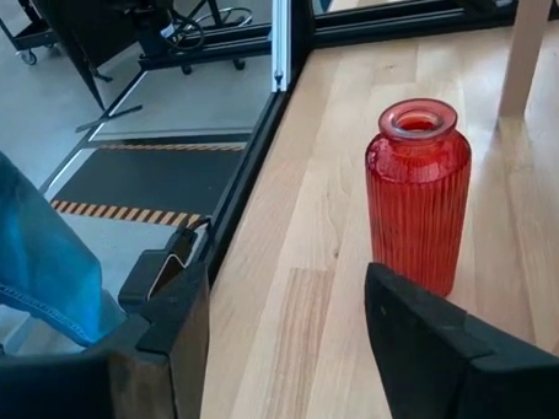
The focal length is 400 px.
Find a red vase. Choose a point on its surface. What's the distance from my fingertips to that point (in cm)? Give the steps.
Where the fingertips would meet: pixel (293, 286), depth ≈ 10.9 cm
Red vase: pixel (419, 184), depth ≈ 19.4 cm
Forward = object depth − fingertip depth = 19.4 − 10.9 = 8.5 cm
Right of the fingertips ≈ 7.0 cm
Down from the fingertips ≈ -3.5 cm
Distance = √(forward² + right² + down²) = √(8.5² + 7.0² + (-3.5)²) = 11.6 cm
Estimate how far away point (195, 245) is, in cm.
32.7
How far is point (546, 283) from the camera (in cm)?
25.1
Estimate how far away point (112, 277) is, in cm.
154.5
